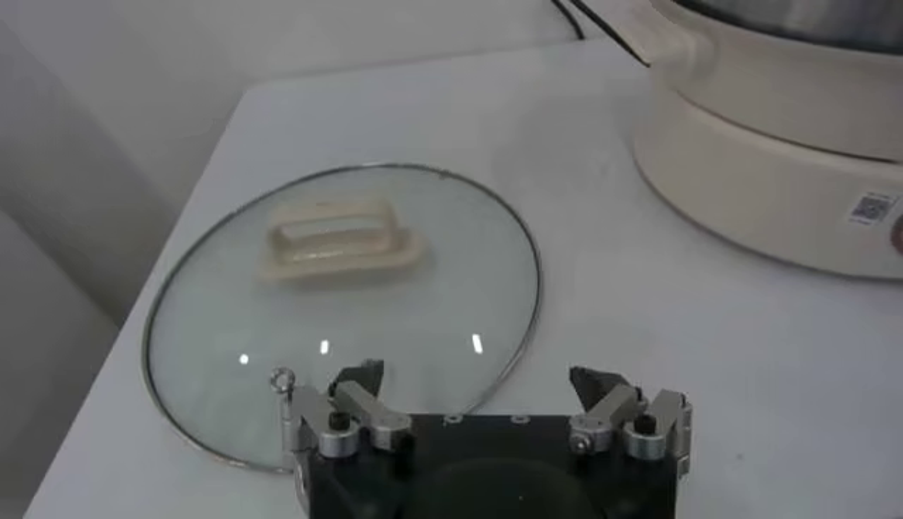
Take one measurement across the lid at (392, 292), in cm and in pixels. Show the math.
Physical size ~ 28.2 cm
Edges: (144, 370), (536, 247)
Size in pixels = sqrt((536 - 144)**2 + (370 - 247)**2) = 411 px
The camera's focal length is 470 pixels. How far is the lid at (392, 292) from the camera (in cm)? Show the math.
Distance = focal length * physical size / size in pixels = 470 * 28.2 / 411 = 32.2 cm
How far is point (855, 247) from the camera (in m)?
0.288
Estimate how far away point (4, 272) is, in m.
0.541
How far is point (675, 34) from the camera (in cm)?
28.9
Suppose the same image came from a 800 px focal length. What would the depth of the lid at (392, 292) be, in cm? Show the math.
Distance = focal length * physical size / size in pixels = 800 * 28.2 / 411 = 54.9 cm
